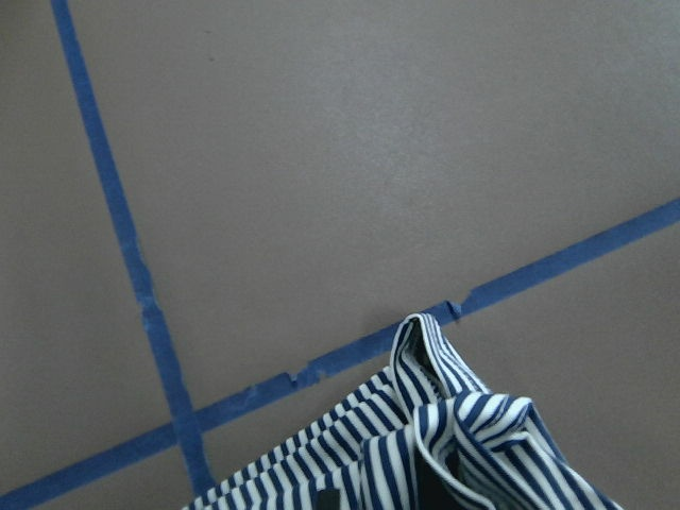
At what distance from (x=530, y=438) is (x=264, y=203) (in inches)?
6.23

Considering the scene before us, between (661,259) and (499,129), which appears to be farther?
(499,129)

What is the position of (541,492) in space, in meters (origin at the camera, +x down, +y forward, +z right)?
(0.078, 0.159, 0.065)

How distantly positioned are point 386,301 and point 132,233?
131 mm

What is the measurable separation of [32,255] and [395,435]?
0.655 feet

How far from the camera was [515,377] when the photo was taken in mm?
209

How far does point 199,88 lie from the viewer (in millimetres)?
277

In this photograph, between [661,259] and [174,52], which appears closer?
[661,259]

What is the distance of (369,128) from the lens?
26.0 centimetres

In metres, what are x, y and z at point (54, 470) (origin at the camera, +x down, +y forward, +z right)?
(0.092, 0.208, -0.122)

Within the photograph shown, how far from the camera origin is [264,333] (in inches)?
8.81

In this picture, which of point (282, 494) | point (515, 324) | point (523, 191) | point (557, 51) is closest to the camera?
point (282, 494)

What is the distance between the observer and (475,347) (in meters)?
0.215

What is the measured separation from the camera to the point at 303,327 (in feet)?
0.733

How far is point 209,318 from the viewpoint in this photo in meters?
0.228

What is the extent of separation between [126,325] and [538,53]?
10.09 inches

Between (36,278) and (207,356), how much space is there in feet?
0.321

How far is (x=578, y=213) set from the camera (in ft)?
0.770

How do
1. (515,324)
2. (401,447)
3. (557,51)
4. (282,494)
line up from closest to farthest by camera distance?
(401,447)
(282,494)
(515,324)
(557,51)

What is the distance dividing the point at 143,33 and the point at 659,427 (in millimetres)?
335

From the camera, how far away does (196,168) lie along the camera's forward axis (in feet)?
0.847

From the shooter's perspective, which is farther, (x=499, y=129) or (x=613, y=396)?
(x=499, y=129)

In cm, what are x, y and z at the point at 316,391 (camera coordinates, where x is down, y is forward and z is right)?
(6.0, 21.3, -1.1)
